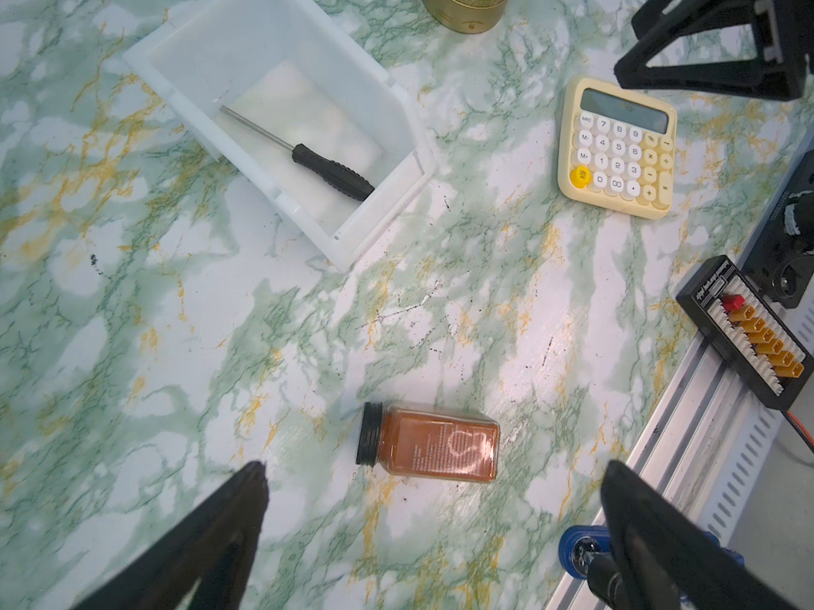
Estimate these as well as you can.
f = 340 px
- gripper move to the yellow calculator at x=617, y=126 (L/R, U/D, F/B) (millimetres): right: 194, up: 63, forward: 314
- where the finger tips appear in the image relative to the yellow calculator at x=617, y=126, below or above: below
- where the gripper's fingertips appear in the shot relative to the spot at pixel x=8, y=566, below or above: above
